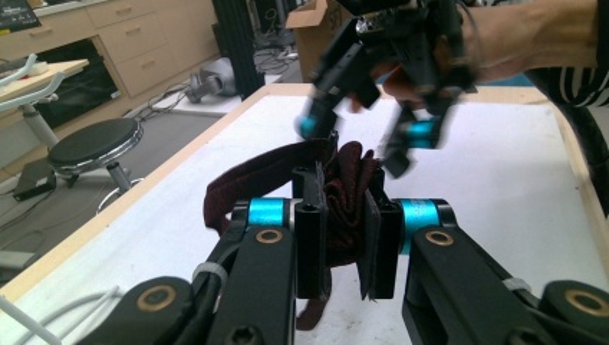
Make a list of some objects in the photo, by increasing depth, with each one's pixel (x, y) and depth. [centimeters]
black round stool: [94, 147], 106.3 cm
black power adapter: [38, 177], 181.3 cm
wooden drawer cabinet: [66, 28], 210.5 cm
wooden drawer cabinet: [125, 40], 245.8 cm
wooden drawer cabinet: [142, 72], 263.9 cm

